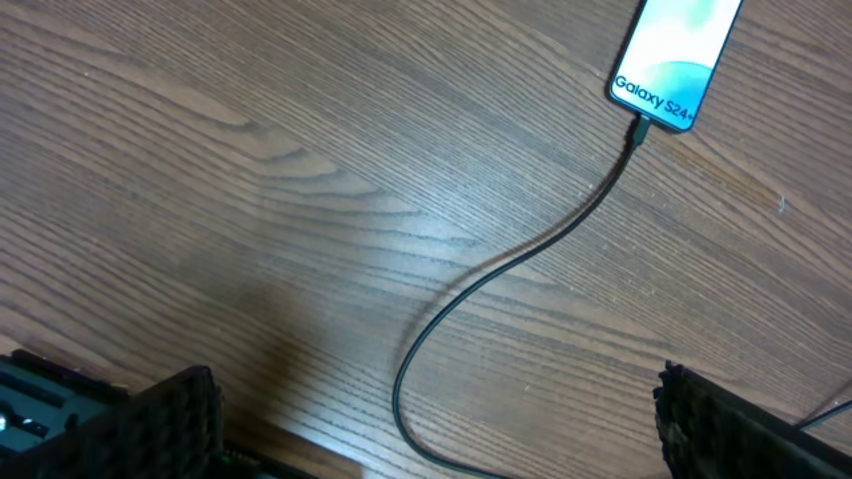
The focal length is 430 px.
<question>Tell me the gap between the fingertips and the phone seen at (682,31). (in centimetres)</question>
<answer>37.0</answer>
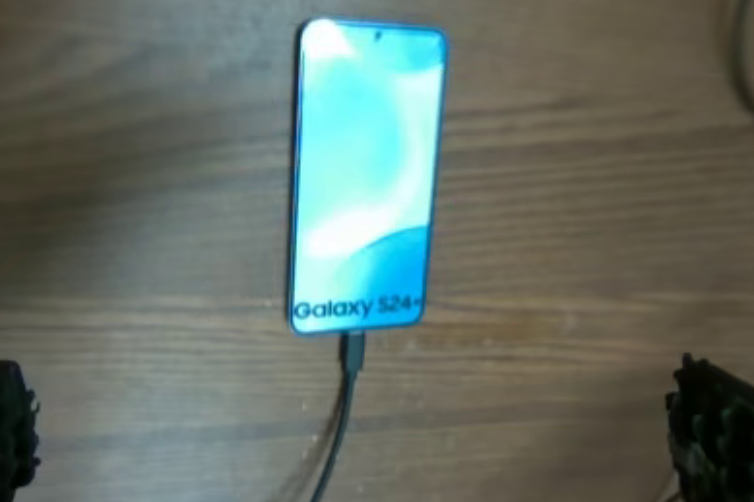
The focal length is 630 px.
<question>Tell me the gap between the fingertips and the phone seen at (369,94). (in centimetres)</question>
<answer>22.3</answer>
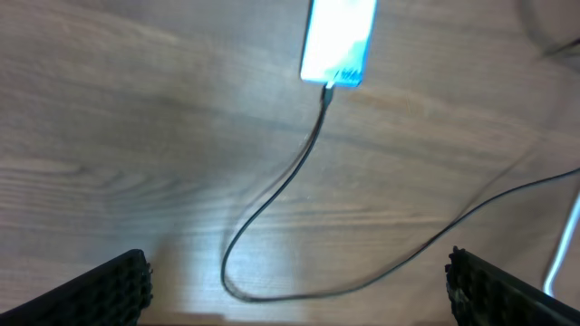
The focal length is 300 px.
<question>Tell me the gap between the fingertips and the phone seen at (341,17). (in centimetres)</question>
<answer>31.5</answer>
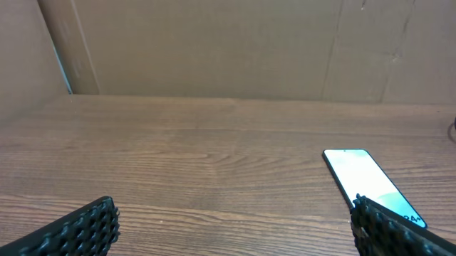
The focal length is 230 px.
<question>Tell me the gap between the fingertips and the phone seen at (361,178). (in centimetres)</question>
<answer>31.3</answer>
